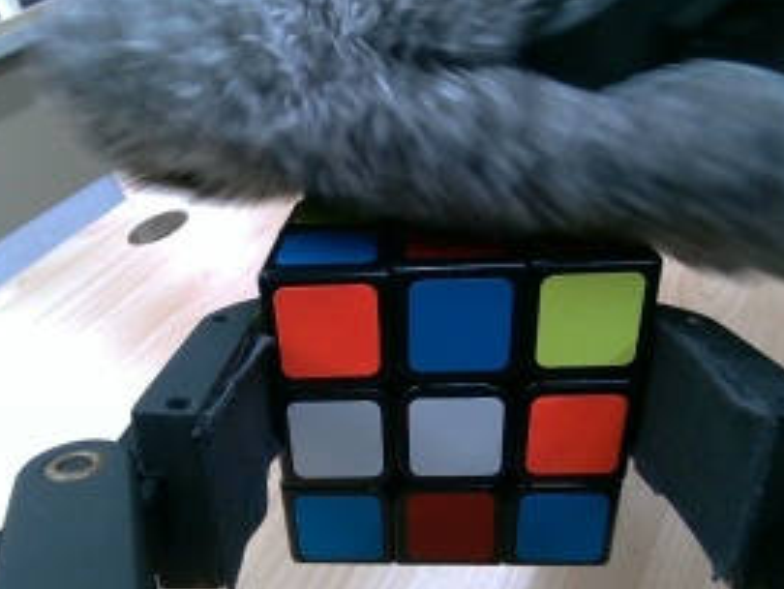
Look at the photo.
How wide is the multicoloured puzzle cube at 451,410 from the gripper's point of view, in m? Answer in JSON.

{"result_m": 0.054}

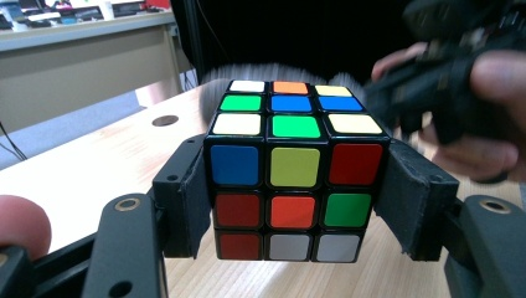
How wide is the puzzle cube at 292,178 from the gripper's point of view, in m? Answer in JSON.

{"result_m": 0.060}

